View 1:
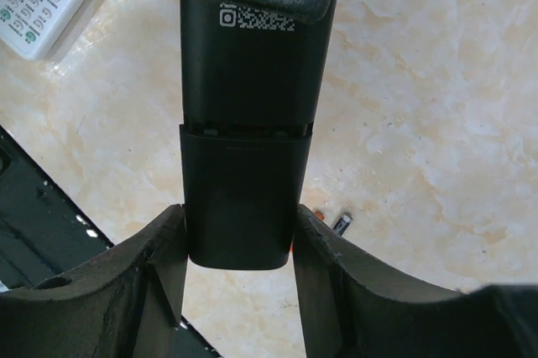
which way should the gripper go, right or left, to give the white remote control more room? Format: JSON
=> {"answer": "right"}
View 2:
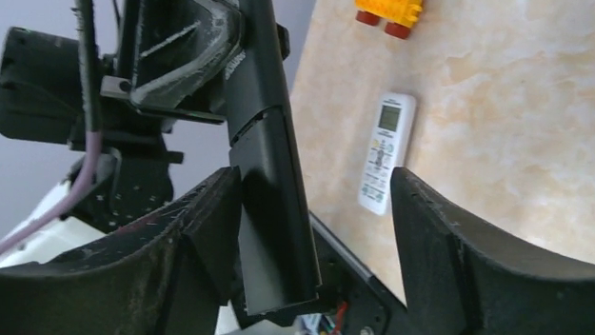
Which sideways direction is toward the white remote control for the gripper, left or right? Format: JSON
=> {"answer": "right"}
